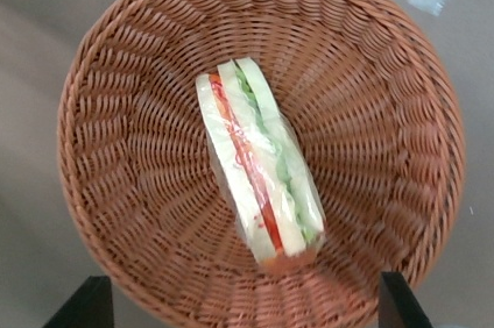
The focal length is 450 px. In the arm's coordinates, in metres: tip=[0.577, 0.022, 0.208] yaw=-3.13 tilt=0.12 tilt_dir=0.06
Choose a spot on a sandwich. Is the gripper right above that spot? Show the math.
Sandwich: at (255, 166)
Where the gripper would land: (278, 169)
Gap right in the picture ≈ -0.014 m
Gap up in the picture ≈ 0.000 m
Picture right, in the arm's axes = (cos(yaw), sin(yaw)) = (cos(-3.13), sin(-3.13)) = (-1.000, -0.012)
Picture up, in the arm's axes = (-sin(yaw), cos(yaw)) = (0.012, -1.000)
Move = gap right × picture right + gap up × picture up = -0.014 × (-1.000, -0.012) + 0.000 × (0.012, -1.000) = (0.014, 0.000) m
Target = tip + move = (0.577, 0.022) + (0.014, 0.000) = (0.591, 0.022) m
Length of the move = √(0.014² + 0.000²) = 0.014 m
Lined up (within 0.02 m)? 0.014 < 0.02, so yes
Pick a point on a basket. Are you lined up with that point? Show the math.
Basket: at (133, 178)
Where the gripper would land: (278, 169)
Gap right in the picture ≈ -0.132 m
Gap up in the picture ≈ -0.037 m
Picture right, in the arm's axes = (cos(yaw), sin(yaw)) = (cos(-3.13), sin(-3.13)) = (-1.000, -0.012)
Picture up, in the arm's axes = (-sin(yaw), cos(yaw)) = (0.012, -1.000)
Move = gap right × picture right + gap up × picture up = -0.132 × (-1.000, -0.012) + (-0.037) × (0.012, -1.000) = (0.132, 0.039) m
Target = tip + move = (0.577, 0.022) + (0.132, 0.039) = (0.709, 0.061) m
Length of the move = √(0.132² + 0.039²) = 0.138 m
Lined up (within 0.02 m)? 0.138 ≥ 0.02, so no
